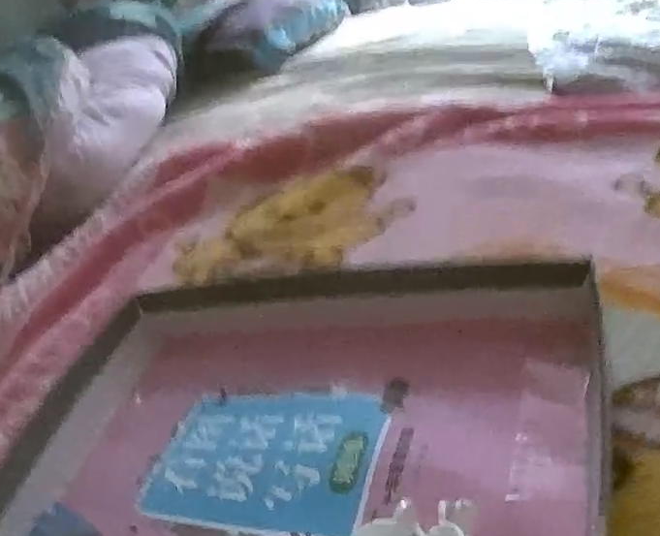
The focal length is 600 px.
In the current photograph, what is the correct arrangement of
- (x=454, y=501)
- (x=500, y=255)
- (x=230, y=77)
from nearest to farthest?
(x=454, y=501)
(x=500, y=255)
(x=230, y=77)

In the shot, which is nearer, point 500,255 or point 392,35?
point 500,255

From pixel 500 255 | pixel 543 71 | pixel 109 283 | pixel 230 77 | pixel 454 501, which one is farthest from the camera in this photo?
pixel 230 77

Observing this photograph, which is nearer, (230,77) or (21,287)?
(21,287)

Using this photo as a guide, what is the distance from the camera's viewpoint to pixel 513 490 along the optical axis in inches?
8.66

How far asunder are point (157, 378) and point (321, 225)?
18.2 centimetres

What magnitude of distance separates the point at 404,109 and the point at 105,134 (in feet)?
1.309

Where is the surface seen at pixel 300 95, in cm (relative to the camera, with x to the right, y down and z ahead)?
(-5.2, -28.0, 93.5)

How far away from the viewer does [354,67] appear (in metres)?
1.004

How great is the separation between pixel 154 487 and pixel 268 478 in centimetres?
6.8

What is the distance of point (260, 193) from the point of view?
577mm

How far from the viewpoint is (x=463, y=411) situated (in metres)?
0.266

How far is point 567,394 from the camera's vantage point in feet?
0.835

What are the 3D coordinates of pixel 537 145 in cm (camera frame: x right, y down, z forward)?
(17.5, -11.3, 49.3)

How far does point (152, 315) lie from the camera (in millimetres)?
404

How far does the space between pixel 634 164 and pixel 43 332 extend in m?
0.521

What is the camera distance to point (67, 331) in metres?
0.474

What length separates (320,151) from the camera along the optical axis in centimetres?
59.7

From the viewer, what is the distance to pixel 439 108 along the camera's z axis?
1.930ft

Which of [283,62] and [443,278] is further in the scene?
[283,62]

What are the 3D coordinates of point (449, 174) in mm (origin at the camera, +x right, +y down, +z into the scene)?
(97, -80, 492)

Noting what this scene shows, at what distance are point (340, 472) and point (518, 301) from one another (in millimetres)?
130

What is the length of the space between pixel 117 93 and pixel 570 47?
2.120 ft
